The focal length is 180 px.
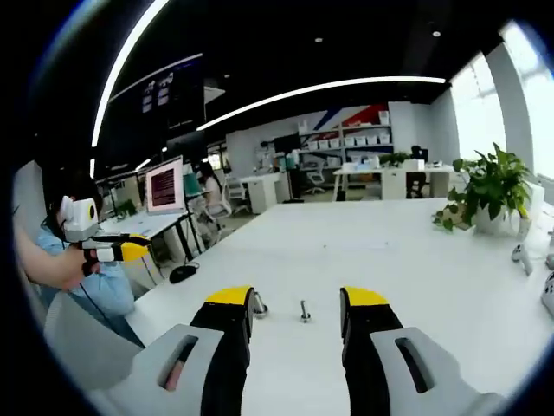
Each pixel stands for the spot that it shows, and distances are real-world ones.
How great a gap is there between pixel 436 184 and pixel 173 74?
12.501 ft

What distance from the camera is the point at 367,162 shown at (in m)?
3.259

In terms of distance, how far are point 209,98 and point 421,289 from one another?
4.052m

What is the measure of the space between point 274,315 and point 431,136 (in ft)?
20.059

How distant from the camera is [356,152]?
5.082 m

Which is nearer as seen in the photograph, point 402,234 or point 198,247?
point 402,234

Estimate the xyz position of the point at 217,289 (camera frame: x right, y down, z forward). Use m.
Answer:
(-0.212, 0.241, 0.467)

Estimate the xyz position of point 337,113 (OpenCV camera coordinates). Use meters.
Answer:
(1.510, -2.978, 5.202)

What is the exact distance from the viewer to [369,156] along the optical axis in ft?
16.189

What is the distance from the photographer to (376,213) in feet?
2.882

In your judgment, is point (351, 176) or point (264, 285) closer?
point (264, 285)

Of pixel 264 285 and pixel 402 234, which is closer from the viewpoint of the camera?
pixel 264 285

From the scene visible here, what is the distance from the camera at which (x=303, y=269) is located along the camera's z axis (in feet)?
1.726

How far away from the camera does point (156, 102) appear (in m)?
0.539

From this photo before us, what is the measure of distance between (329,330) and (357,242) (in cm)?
39.2

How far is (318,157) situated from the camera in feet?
18.366

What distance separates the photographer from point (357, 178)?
475.3 centimetres

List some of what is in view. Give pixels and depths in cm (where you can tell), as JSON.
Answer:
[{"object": "thin stud", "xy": [304, 310], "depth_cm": 31.9}, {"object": "ringed stud", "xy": [257, 305]}]
